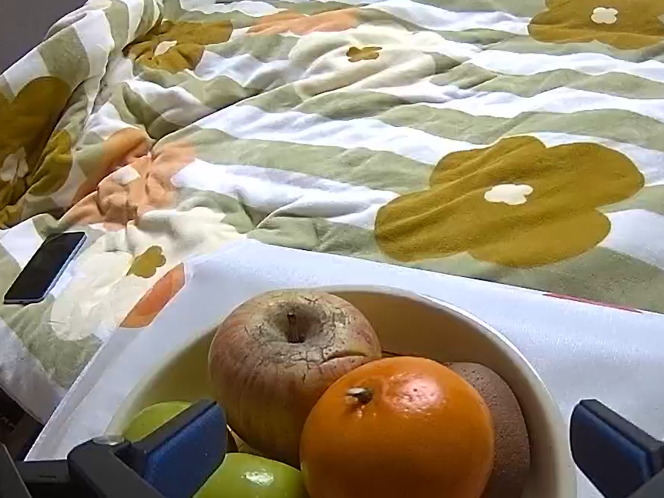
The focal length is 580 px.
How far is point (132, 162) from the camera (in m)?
0.88
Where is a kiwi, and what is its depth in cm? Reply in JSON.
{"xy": [511, 445], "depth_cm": 19.8}
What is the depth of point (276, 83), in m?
0.97
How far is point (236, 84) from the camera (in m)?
0.97
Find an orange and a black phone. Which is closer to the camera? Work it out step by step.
Orange: at (396, 445), depth: about 15.8 cm
Black phone: at (41, 272), depth: about 70.3 cm
Depths: 15.8 < 70.3
Closer to the camera: orange
